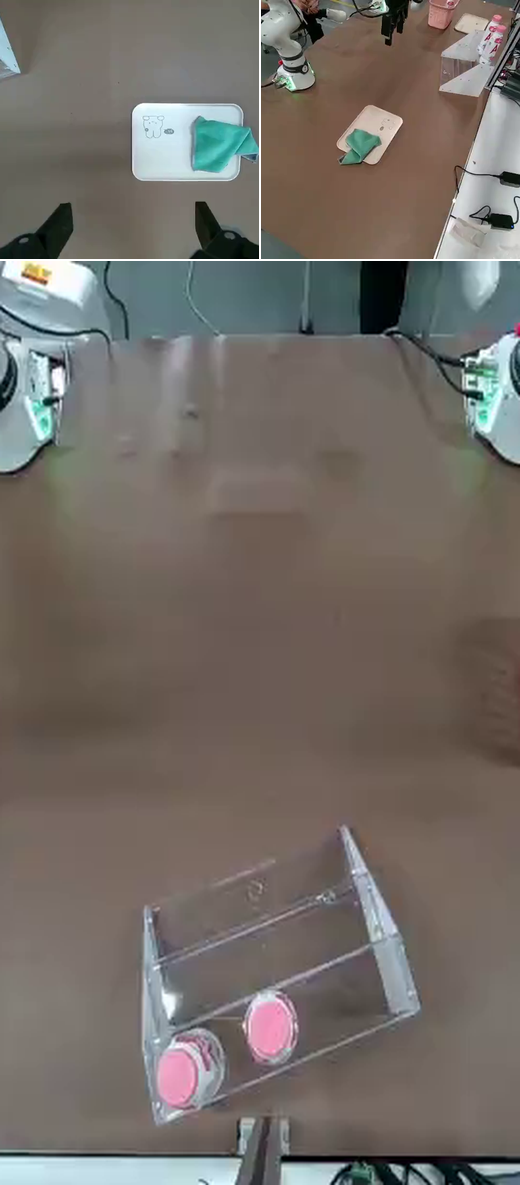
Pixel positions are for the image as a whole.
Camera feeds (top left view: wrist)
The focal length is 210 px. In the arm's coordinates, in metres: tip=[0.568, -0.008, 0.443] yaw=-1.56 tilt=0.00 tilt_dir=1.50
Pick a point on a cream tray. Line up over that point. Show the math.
Cream tray: pixel (159, 156)
Where the gripper would land: (144, 132)
Gap right in the image ≈ 0.042 m
Gap up in the image ≈ -0.069 m
Image right, in the arm's axes = (cos(yaw), sin(yaw)) = (cos(-1.56), sin(-1.56)) = (0.011, -1.000)
Image up, in the arm's axes = (-sin(yaw), cos(yaw)) = (1.000, 0.011)
Move = gap right × image right + gap up × image up = 0.042 × (0.011, -1.000) + (-0.069) × (1.000, 0.011) = (-0.069, -0.043) m
New position = tip + move = (0.568, -0.008) + (-0.069, -0.043) = (0.499, -0.051) m
Length of the move = √((-0.069)² + (-0.043)²) = 0.081 m
Lined up to begin with (within 0.02 m)? 0.081 ≥ 0.02, so no
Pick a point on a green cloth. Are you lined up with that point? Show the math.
Green cloth: pixel (219, 144)
Where the gripper would land: (144, 132)
Gap right in the image ≈ 0.198 m
Gap up in the image ≈ -0.031 m
Image right, in the arm's axes = (cos(yaw), sin(yaw)) = (cos(-1.56), sin(-1.56)) = (0.011, -1.000)
Image up, in the arm's axes = (-sin(yaw), cos(yaw)) = (1.000, 0.011)
Move = gap right × image right + gap up × image up = 0.198 × (0.011, -1.000) + (-0.031) × (1.000, 0.011) = (-0.029, -0.198) m
New position = tip + move = (0.568, -0.008) + (-0.029, -0.198) = (0.539, -0.206) m
Length of the move = √((-0.029)² + (-0.198)²) = 0.200 m
Lined up (within 0.02 m)? 0.200 ≥ 0.02, so no
